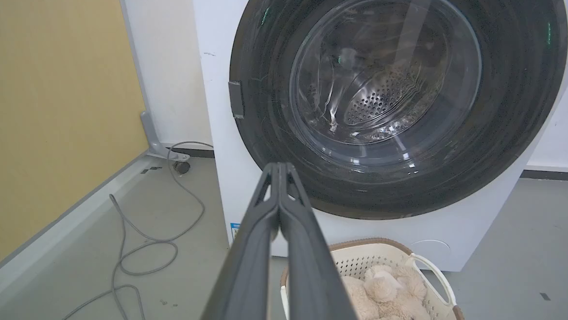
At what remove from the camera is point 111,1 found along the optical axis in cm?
76.0

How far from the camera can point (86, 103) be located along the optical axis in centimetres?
73.6

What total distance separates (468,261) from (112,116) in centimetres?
124.3

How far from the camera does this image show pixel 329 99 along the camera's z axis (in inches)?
17.78

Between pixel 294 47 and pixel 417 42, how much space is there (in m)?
0.20

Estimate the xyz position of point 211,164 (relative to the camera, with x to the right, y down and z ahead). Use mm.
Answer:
(-334, 19, 1093)

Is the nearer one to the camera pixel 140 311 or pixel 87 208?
pixel 140 311

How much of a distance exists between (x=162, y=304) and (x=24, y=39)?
734 millimetres

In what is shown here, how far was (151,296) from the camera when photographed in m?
0.58

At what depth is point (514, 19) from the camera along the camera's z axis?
289mm

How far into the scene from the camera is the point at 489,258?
0.66 meters

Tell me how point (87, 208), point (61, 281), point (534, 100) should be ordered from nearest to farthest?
point (534, 100) → point (61, 281) → point (87, 208)

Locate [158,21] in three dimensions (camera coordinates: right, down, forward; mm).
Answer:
(-465, -511, 847)

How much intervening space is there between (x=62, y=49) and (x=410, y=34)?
34.66 inches

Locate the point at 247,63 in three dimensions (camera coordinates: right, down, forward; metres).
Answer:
(-0.057, -0.148, 0.362)

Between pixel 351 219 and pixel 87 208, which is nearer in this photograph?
pixel 351 219

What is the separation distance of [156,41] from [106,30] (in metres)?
0.16

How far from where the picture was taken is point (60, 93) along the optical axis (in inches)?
25.65

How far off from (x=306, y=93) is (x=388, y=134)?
0.19 meters

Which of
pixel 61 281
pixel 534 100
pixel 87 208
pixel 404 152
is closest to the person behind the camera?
pixel 534 100

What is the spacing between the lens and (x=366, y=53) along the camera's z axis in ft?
1.30

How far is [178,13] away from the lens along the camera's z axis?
82.6cm

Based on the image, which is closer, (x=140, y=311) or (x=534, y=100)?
(x=534, y=100)
